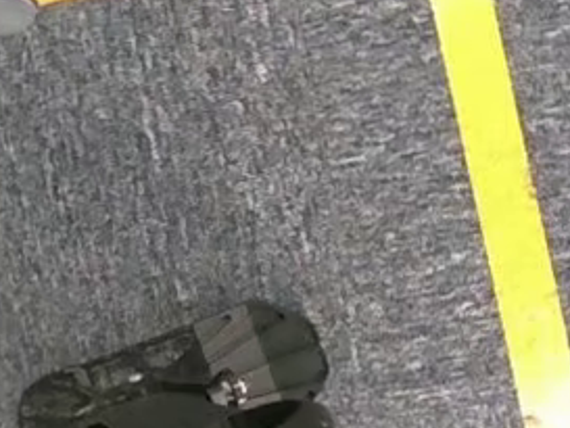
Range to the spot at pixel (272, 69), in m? 0.504 metres.
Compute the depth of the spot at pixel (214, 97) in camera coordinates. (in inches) 19.8 inches.
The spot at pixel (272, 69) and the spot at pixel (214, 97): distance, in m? 0.036 metres.
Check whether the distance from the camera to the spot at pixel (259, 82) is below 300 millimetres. No.
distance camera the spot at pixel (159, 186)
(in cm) 50.5 centimetres.
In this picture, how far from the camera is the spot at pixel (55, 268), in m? 0.506 metres.
